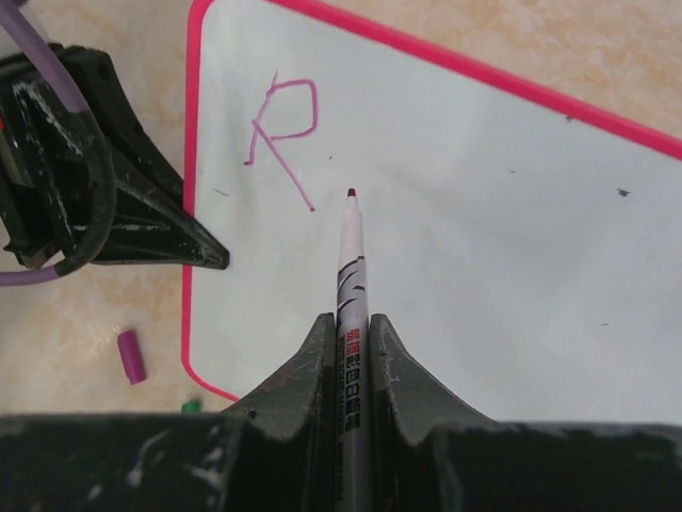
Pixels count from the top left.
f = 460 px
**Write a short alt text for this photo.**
A robot gripper holds a marker over a whiteboard while another gripper rests at the board's edge.

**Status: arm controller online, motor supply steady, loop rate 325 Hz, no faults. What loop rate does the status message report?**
325 Hz

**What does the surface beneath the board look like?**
It is a beige surface with a mottled, stone-like pattern.

**How far is the white-barrelled marker pen located at 350,245 away from the point at 185,285? Tell me briefly.**
Approximately 16.4 cm.

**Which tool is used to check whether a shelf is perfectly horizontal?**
A spirit level

**The point at 649,444 and the white-barrelled marker pen located at 350,245: which is further from the camera? Tell me briefly.**
The white-barrelled marker pen located at 350,245, it's more distant.

**From where this photo was taken, how far away is the point at 35,160? Tell me briefly.**
Somewhere near 21.9 cm.

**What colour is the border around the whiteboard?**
Pinkish red

